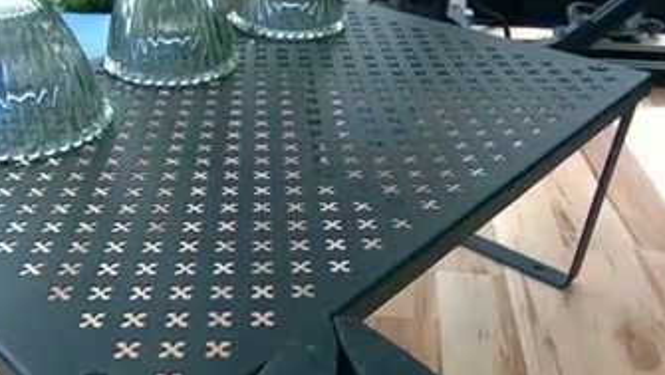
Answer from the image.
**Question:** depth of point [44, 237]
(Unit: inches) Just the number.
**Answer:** 8.0

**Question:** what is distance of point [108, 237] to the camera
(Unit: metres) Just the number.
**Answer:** 0.207

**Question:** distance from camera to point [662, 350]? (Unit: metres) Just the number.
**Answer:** 0.386

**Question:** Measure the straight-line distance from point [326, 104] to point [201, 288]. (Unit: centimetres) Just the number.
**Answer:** 14.5

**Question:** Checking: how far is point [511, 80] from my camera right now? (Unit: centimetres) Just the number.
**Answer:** 34.4

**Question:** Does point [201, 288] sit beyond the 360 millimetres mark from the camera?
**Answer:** No.

